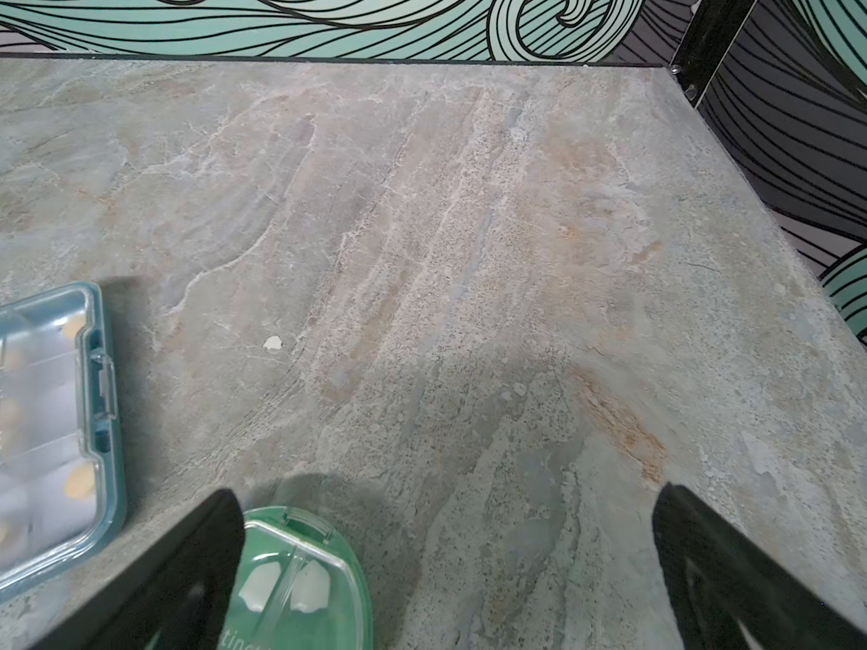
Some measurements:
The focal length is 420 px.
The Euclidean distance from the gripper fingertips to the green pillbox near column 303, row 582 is eighty-three millimetres.
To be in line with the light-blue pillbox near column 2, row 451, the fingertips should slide one hundred seventy-eight millimetres to the left.
